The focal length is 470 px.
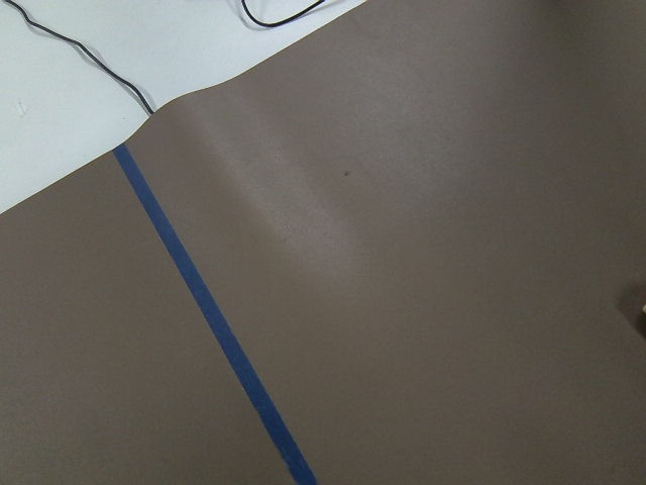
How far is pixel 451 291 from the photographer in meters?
0.28

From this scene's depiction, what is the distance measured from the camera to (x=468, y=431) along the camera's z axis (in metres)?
0.25

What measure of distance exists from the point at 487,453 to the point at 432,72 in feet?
0.81

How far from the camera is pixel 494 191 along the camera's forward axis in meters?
0.29

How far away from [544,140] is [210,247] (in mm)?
226

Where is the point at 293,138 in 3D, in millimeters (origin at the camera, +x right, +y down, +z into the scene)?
(-21, -73, 324)

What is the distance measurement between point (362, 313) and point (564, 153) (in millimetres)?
166

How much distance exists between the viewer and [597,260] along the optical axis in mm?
273

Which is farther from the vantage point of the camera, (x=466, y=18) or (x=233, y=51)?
(x=233, y=51)

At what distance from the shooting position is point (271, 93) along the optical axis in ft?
1.11

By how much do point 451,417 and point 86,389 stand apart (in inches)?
8.23

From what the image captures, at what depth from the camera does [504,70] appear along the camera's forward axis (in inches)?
12.88

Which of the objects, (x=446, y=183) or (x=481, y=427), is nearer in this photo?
(x=481, y=427)

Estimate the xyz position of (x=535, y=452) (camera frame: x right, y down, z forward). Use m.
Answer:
(0.109, 0.106, 0.240)

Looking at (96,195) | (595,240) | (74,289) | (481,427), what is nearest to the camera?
(481,427)

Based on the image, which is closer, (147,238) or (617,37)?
(147,238)

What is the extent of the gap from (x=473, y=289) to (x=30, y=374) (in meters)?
0.27

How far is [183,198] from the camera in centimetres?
31.5

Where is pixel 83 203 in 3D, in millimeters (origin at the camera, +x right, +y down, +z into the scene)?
(-164, -29, 321)

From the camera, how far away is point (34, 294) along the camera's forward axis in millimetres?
300

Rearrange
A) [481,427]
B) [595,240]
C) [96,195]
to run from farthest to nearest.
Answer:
1. [96,195]
2. [595,240]
3. [481,427]

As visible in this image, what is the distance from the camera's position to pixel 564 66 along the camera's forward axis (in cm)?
32.4

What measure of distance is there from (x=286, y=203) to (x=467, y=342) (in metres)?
0.14
